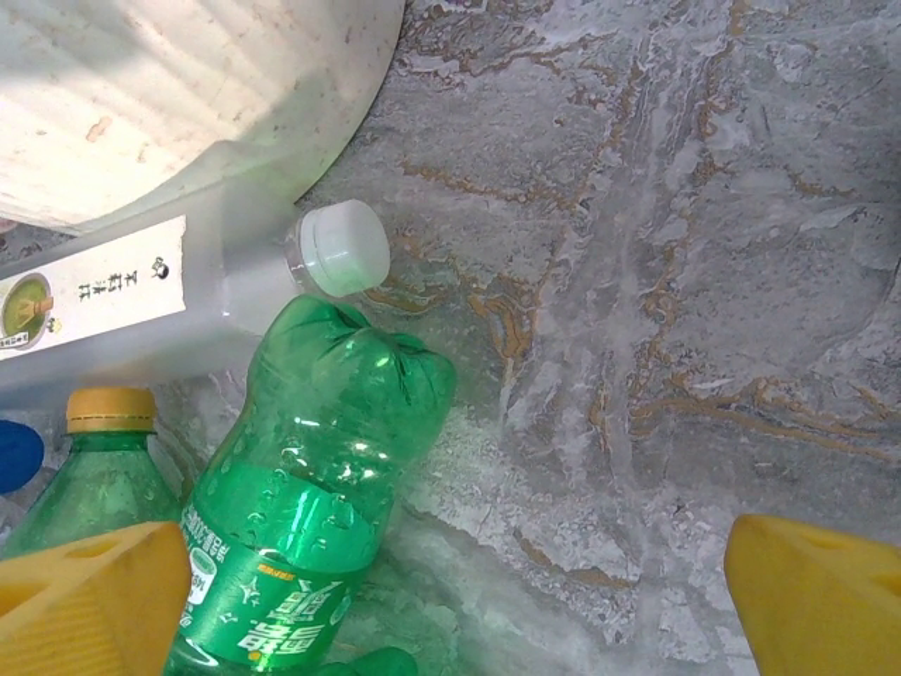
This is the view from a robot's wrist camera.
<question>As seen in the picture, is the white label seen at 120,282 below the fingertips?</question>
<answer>no</answer>
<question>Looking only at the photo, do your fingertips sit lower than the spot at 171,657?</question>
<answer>no</answer>
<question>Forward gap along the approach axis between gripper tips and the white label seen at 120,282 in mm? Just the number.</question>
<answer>109</answer>
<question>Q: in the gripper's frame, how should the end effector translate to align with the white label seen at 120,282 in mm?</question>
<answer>left by 115, then up by 9</answer>
